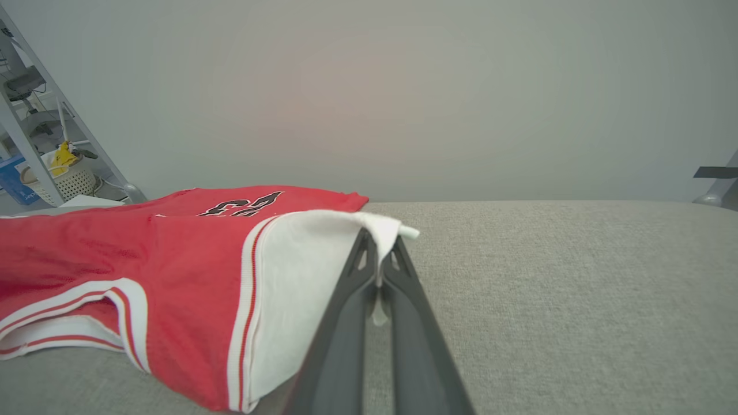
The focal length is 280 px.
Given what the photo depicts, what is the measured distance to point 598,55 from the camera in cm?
33.6

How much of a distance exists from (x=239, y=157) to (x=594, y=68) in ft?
1.915

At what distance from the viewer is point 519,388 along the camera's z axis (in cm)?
15.1

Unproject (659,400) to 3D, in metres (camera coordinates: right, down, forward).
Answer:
(0.153, 0.103, 0.137)

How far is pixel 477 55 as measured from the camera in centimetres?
36.4

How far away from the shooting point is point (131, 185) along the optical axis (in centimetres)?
70.0

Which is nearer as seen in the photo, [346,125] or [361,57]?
[361,57]

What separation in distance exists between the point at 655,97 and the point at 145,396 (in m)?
0.604

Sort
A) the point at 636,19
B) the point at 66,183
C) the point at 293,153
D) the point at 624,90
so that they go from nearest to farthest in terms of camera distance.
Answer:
the point at 636,19 < the point at 624,90 < the point at 293,153 < the point at 66,183

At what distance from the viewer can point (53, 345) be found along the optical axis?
0.651 ft

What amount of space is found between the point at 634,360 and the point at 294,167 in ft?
1.674

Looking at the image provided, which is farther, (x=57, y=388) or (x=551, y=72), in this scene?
(x=551, y=72)

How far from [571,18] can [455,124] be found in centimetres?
17.9

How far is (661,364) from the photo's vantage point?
151 millimetres

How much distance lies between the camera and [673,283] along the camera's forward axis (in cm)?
19.1

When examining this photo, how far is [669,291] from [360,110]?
15.65 inches

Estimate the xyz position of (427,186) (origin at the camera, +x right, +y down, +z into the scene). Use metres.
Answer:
(0.107, -0.033, 0.502)

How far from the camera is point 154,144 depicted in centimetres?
59.0

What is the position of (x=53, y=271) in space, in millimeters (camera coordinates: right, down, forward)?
(-270, 57, 231)

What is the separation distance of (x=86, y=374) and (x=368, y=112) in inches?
16.37

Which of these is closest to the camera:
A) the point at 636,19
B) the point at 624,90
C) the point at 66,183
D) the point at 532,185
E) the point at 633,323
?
the point at 633,323

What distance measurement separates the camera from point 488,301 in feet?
0.646

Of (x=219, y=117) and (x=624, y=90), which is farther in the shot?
(x=219, y=117)
